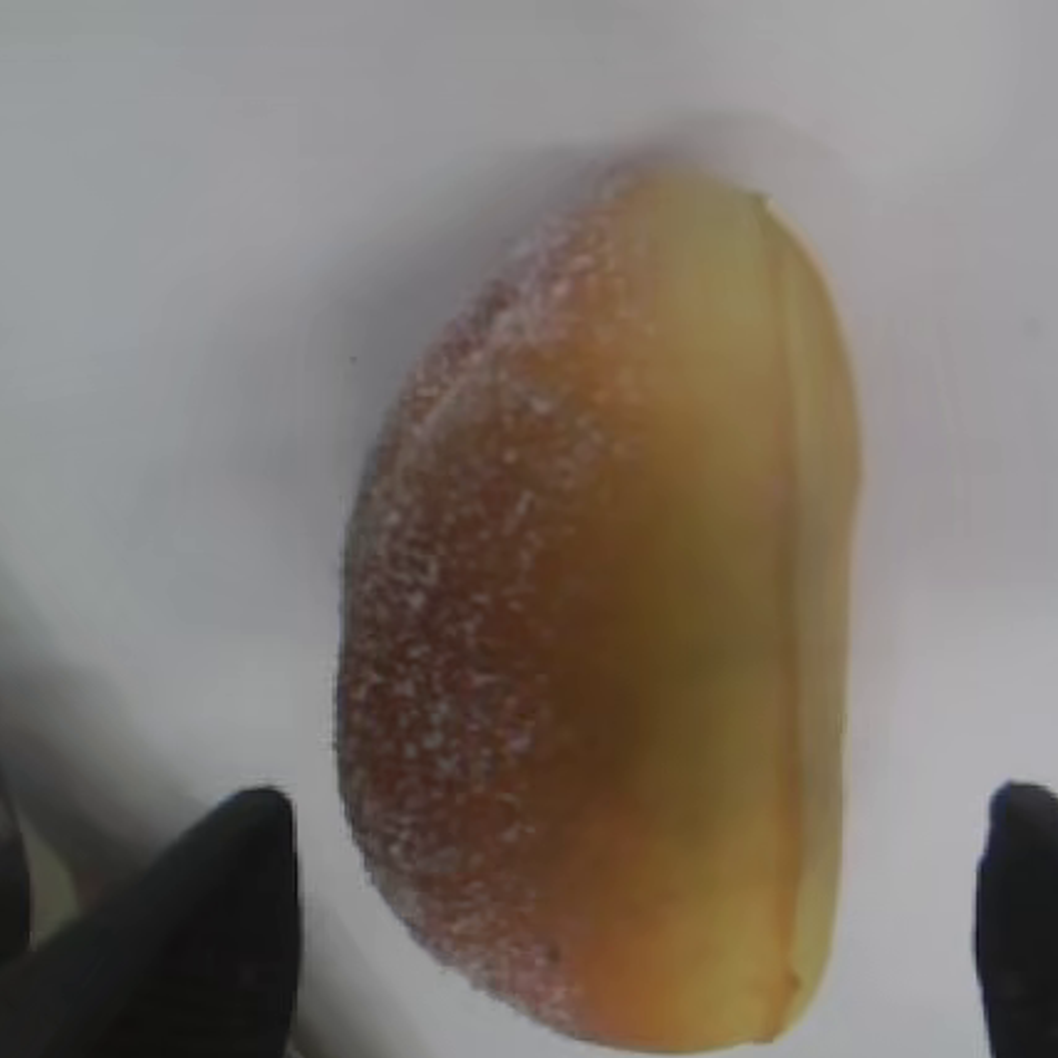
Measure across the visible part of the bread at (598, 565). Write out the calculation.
Physical size ≈ 11.1 cm
Edge pixels: (576, 1038), (617, 162)
Size in the image = √((617 − 576)² + (1038 − 162)²) = 877 px
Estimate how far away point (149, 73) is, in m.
0.157
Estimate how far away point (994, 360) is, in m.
0.170
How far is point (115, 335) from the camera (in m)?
0.174
